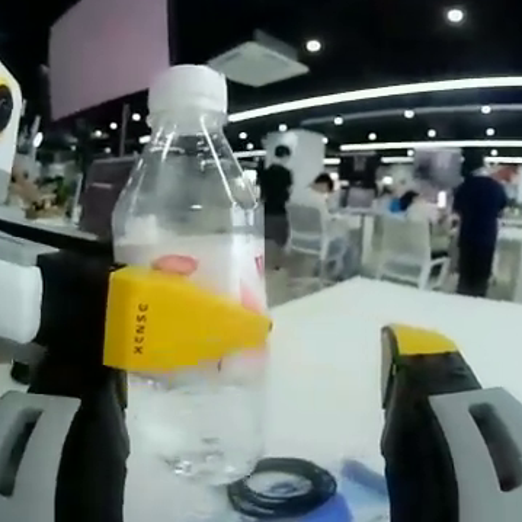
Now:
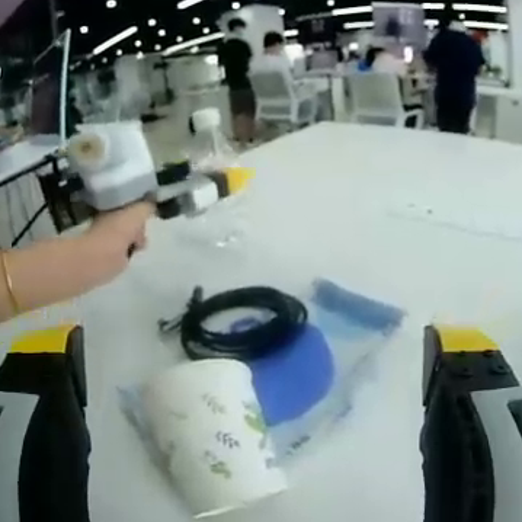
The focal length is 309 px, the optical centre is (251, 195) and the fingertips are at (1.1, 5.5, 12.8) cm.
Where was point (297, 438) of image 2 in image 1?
out of view
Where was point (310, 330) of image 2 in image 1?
[337, 497]
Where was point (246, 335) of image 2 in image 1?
[284, 497]
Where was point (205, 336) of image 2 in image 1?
[252, 496]
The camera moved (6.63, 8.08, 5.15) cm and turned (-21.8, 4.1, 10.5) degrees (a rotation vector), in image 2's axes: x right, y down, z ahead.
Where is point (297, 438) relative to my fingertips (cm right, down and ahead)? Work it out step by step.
In image 1: out of view, so can't triangulate
Depth ≈ 15.2 cm
Right of the camera ≈ 2.9 cm
Down from the camera ≈ 15.7 cm
From the fingertips = (right, down, depth) - fingertips = (2.9, 15.7, 15.2) - (1.1, 5.5, 12.8) = (1.8, 10.2, 2.4) cm
Between the fingers? no
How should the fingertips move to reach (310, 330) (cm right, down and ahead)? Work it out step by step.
In image 1: (337, 497)
Lens distortion: too large to triangulate
Depth ≈ 23.8 cm
Right of the camera ≈ 4.9 cm
Down from the camera ≈ 11.3 cm
From the fingertips = (right, down, depth) - fingertips = (4.9, 11.3, 23.8) - (1.1, 5.5, 12.8) = (3.8, 5.8, 11.0) cm
Between the fingers? no
